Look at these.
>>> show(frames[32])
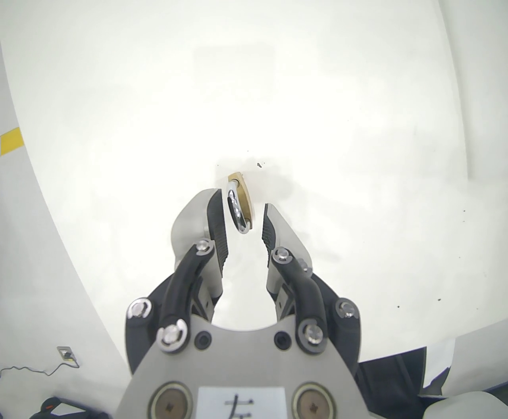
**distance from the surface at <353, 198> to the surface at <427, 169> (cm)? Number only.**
7.0

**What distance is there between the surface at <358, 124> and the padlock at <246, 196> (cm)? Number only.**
11.3

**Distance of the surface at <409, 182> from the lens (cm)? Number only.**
16.6

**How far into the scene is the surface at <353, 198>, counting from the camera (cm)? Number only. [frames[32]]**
17.2

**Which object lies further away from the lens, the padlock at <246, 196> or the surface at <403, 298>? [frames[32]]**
surface at <403, 298>

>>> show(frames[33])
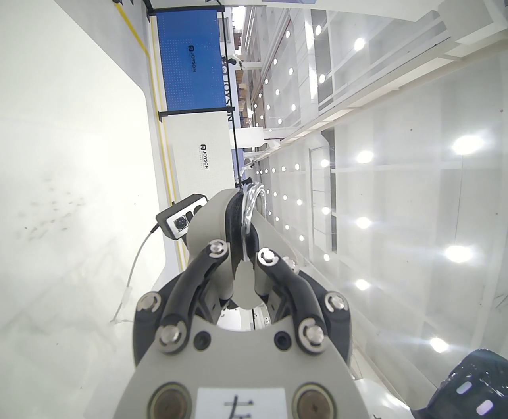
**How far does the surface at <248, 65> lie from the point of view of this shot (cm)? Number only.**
937.3

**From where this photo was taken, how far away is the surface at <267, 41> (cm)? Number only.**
889.8

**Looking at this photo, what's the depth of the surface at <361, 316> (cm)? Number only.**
786.9

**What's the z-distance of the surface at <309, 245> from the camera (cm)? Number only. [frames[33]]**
982.4

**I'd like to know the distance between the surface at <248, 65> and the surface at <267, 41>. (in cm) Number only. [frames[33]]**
136.4

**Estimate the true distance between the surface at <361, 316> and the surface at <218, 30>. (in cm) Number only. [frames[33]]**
1038.4

